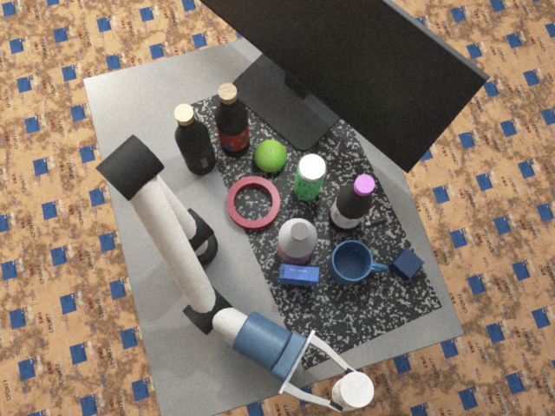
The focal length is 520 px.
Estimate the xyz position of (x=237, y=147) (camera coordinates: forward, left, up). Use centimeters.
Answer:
(100.1, 7.8, 11.7)

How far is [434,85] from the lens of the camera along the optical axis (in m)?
0.702

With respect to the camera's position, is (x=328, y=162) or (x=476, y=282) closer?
(x=328, y=162)

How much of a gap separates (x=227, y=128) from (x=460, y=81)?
1.355ft

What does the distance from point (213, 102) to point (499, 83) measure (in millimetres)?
1249

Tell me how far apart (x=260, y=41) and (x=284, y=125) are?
0.173 meters

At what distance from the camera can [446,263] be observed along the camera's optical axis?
170.6 centimetres

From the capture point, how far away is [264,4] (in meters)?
0.871

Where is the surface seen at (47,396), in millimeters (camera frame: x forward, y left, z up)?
(1576, 701, -574)

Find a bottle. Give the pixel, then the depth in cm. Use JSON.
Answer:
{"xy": [296, 241], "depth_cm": 86.4}

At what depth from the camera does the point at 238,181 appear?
1.016 meters

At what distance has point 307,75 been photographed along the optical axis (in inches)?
37.67

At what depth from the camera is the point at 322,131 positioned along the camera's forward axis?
3.483 ft

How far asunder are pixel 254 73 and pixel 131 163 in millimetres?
506

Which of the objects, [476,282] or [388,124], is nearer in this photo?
[388,124]

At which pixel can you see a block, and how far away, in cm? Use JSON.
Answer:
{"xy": [406, 264], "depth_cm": 96.4}

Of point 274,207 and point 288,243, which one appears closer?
point 288,243

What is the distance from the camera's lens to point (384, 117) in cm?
86.8

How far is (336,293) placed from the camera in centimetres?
99.0
